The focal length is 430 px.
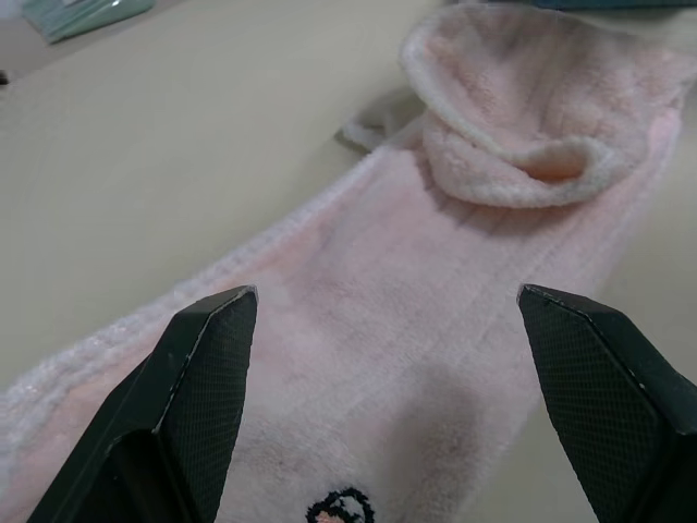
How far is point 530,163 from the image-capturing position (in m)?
0.168

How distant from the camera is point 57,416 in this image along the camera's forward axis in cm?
13.3

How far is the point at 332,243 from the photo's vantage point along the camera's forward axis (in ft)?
0.567

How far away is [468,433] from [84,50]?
0.479 meters

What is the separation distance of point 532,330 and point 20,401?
158 mm

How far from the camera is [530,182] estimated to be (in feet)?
0.536

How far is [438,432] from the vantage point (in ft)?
0.393

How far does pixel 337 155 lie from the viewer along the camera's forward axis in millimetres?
221

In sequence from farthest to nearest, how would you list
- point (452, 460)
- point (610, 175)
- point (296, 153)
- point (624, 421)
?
point (296, 153)
point (610, 175)
point (452, 460)
point (624, 421)

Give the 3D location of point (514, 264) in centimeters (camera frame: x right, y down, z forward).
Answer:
(6.1, 0.0, 15.6)

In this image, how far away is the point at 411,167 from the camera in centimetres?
19.9

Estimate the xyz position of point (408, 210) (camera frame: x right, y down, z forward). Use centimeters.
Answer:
(2.5, -2.2, 18.0)

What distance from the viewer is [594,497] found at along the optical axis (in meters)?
0.072

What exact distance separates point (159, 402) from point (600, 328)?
7.1 centimetres

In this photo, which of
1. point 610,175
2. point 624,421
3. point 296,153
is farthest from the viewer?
point 296,153

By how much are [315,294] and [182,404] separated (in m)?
0.095

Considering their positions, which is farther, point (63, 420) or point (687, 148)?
point (687, 148)

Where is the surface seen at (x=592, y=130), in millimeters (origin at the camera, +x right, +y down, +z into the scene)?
(100, -55, 174)

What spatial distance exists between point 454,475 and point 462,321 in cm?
4.9

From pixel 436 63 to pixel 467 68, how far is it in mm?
15

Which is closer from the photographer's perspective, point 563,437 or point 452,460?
point 563,437

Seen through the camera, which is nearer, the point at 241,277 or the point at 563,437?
the point at 563,437

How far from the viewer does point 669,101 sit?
0.195 m
